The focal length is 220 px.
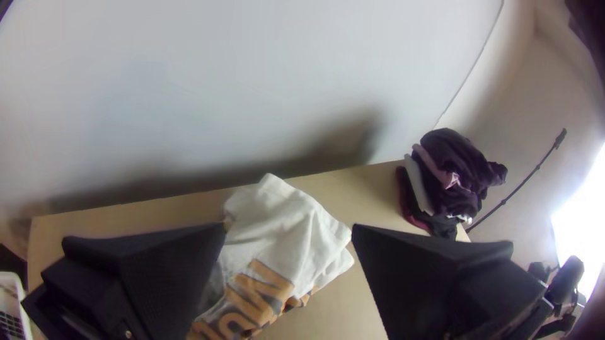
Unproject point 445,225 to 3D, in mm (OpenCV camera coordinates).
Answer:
(453, 145, 488)

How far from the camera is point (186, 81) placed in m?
0.341

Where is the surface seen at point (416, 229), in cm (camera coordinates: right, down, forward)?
(34.8, 14.8, 49.6)

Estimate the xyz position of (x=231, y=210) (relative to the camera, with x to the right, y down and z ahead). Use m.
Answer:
(-0.097, 0.064, 0.370)

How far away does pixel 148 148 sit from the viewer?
16.14 inches

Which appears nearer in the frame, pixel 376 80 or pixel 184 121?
pixel 184 121

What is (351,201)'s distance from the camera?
507 millimetres

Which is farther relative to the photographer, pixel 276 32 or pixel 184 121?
pixel 184 121

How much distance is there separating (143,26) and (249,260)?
400 millimetres

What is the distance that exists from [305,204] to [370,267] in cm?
26.2

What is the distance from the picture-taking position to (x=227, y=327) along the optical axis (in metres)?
0.224

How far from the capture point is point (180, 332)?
60 millimetres

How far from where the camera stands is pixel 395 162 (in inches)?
26.01

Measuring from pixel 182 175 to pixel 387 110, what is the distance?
2.146 ft

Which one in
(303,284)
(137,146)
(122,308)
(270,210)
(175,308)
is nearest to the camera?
(122,308)

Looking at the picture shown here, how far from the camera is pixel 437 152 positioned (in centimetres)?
46.8

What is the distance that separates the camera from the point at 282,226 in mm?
325

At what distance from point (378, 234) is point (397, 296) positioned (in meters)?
0.027

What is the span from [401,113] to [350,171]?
0.339 metres

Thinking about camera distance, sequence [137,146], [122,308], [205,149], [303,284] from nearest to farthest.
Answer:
[122,308], [303,284], [137,146], [205,149]

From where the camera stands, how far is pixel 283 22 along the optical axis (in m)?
0.321

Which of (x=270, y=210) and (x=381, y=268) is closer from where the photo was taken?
(x=381, y=268)

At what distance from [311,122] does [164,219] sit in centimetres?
42.7
